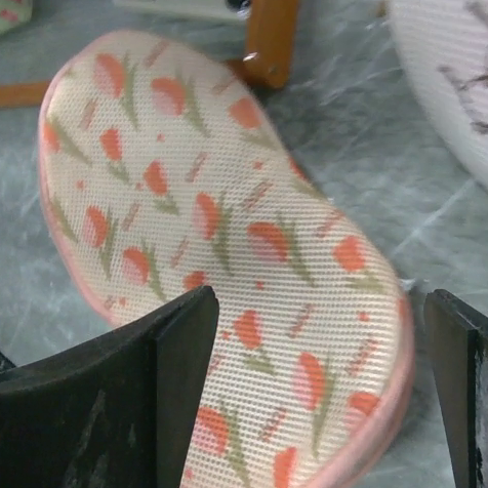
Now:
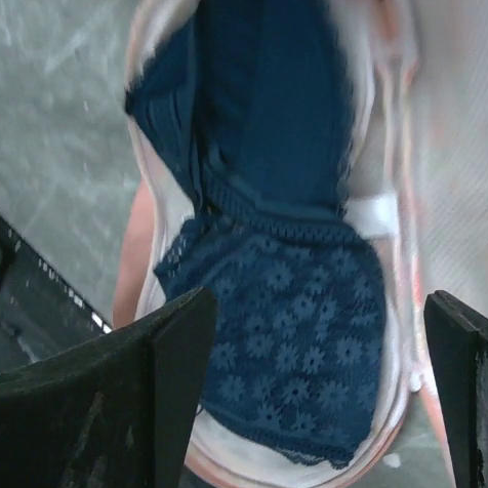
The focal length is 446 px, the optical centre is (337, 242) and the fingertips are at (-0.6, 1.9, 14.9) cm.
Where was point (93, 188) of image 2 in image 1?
[58, 299]
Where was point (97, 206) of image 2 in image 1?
[61, 314]
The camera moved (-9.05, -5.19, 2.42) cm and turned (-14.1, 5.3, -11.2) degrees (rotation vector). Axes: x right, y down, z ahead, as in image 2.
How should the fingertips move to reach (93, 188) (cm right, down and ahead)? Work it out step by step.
Same point in image 1: (58, 299)
Lens distortion: small
Without the rotation = (58, 299) rotated by (14.1, -5.3, 11.2) degrees = (-3, 125)
Parallax in x = -3 − 93 = -96 px
Pixels from centre = -3 − 337 = -340 px
Depth = (focal length × move right − pixels from centre × move ahead) ÷ parallax = (446 × (-9.05) − (-340) × 2.42) ÷ (-96) = (-4036.3 − (-822.8)) ÷ (-96) = -3213.5 ÷ (-96) = 33.5 cm
Right of the camera = (x − centre x) × depth ÷ focal length = (93 − 337) × 33.5 ÷ 446 = -18.3 cm
Down from the camera = (y − centre y) × depth ÷ focal length = (188 − 242) × 33.5 ÷ 446 = -4.1 cm
From the fingertips = (right, down, depth) − fingertips = (-18.3, -4.1, 33.5) − (-0.6, 1.9, 14.9) = (-17.7, -6.0, 18.6) cm
Between the fingers? no
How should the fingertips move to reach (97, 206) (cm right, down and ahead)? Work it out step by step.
Same point in image 1: (61, 314)
Lens distortion: small
Without the rotation = (61, 314) rotated by (14.1, -5.3, 11.2) degrees = (0, 142)
Parallax in x = 0 − 97 = -97 px
Pixels from centre = 0 − 337 = -337 px
Depth = (focal length × move right − pixels from centre × move ahead) ÷ parallax = (446 × (-9.05) − (-337) × 2.42) ÷ (-97) = (-4036.3 − (-815.54)) ÷ (-97) = -3220.76 ÷ (-97) = 33.2 cm
Right of the camera = (x − centre x) × depth ÷ focal length = (97 − 337) × 33.2 ÷ 446 = -17.9 cm
Down from the camera = (y − centre y) × depth ÷ focal length = (206 − 242) × 33.2 ÷ 446 = -2.7 cm
From the fingertips = (right, down, depth) − fingertips = (-17.9, -2.7, 33.2) − (-0.6, 1.9, 14.9) = (-17.3, -4.6, 18.3) cm
Between the fingers? no
